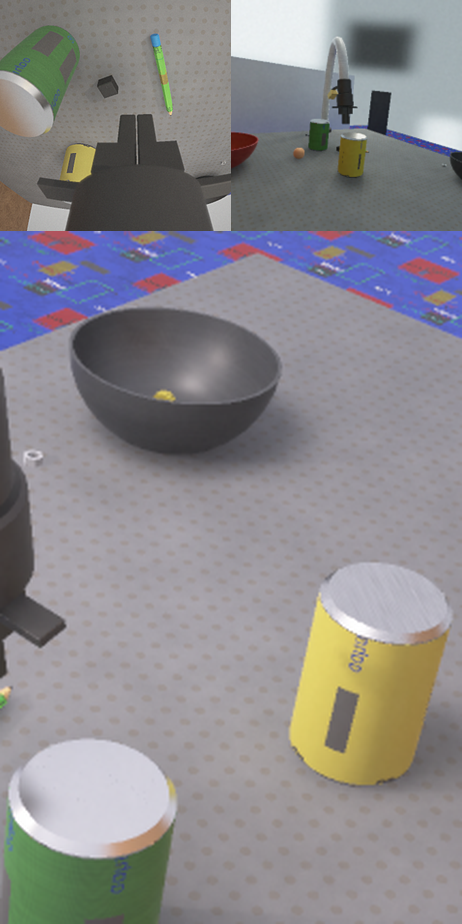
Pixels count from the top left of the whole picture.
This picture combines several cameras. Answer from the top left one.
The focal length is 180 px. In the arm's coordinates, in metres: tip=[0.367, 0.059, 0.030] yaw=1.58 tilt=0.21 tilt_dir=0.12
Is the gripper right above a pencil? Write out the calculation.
Pencil: at (162, 71)
Where the gripper would land: (133, 64)
Error right in the image ~ 0.036 m
Error up in the image ~ -0.005 m
Image right, in the arm's axes = (cos(yaw), sin(yaw)) = (cos(1.58), sin(1.58)) = (-0.009, 1.000)
Image up, in the arm's axes = (-sin(yaw), cos(yaw)) = (-1.000, -0.009)
Move = error right * image right + error up * image up = 0.036 * (-0.009, 1.000) + (-0.005) * (-1.000, -0.009) = (0.005, 0.036) m
Target = tip + move = (0.367, 0.059) + (0.005, 0.036) = (0.372, 0.095) m
Distance to move = sqrt(0.005**2 + 0.036**2) = 0.036 m
Lined up (within 0.02 m)? 0.036 >= 0.02, so no
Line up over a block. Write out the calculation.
Block: at (108, 86)
Where the gripper would land: (133, 64)
Error right in the image ~ -0.033 m
Error up in the image ~ -0.021 m
Image right, in the arm's axes = (cos(yaw), sin(yaw)) = (cos(1.58), sin(1.58)) = (-0.009, 1.000)
Image up, in the arm's axes = (-sin(yaw), cos(yaw)) = (-1.000, -0.009)
Move = error right * image right + error up * image up = -0.033 * (-0.009, 1.000) + (-0.021) * (-1.000, -0.009) = (0.021, -0.033) m
Target = tip + move = (0.367, 0.059) + (0.021, -0.033) = (0.388, 0.026) m
Distance to move = sqrt(0.021**2 + (-0.033)**2) = 0.039 m
Lined up before moving (within 0.02 m)? 0.039 >= 0.02, so no
